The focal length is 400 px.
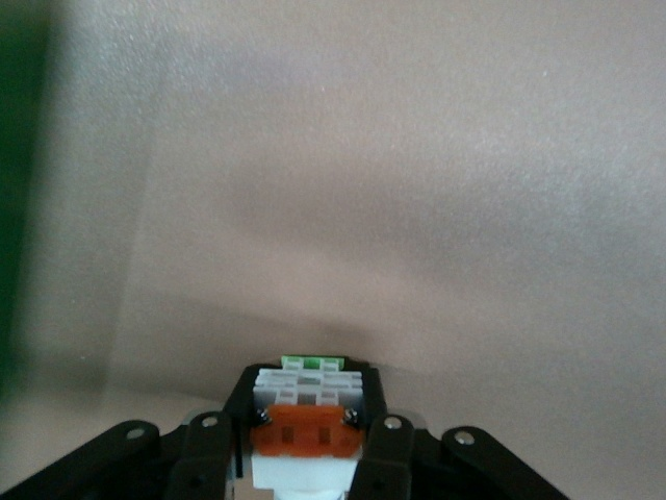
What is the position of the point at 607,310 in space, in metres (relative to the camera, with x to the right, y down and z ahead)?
(0.101, 0.021, 0.149)

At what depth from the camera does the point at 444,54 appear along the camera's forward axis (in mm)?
122

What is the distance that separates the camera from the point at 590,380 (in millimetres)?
158

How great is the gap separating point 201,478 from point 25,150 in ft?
0.375

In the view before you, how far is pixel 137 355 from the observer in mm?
150

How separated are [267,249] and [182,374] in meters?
0.060

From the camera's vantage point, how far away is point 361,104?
12.6 centimetres

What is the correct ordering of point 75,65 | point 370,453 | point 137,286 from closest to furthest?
point 370,453, point 75,65, point 137,286

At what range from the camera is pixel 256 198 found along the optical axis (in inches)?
5.27

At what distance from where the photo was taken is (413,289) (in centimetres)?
14.5

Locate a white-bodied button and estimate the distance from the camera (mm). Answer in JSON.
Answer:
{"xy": [306, 427], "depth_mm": 125}

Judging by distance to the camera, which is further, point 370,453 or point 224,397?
point 224,397

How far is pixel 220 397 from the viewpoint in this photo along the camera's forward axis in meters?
0.156

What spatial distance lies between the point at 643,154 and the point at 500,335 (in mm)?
78

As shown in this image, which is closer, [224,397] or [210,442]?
[210,442]

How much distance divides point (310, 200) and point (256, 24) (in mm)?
55

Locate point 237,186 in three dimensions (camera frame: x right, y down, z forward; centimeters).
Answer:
(-3.2, -2.2, 13.3)

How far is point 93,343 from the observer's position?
148 millimetres
